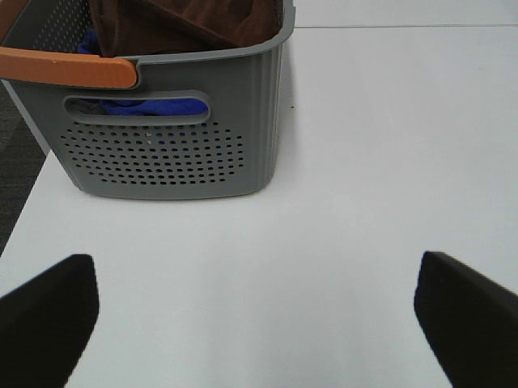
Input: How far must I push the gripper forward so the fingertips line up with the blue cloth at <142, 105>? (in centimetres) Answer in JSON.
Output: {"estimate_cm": 26.4}
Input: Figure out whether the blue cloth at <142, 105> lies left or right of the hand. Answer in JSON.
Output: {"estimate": "left"}
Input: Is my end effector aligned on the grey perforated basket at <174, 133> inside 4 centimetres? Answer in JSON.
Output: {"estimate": false}
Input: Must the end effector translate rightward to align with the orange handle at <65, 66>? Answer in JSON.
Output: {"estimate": false}
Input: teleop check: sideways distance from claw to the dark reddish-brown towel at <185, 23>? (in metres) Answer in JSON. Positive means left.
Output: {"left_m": 0.076}
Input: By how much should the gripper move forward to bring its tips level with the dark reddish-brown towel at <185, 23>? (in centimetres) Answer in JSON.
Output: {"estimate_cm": 38.6}
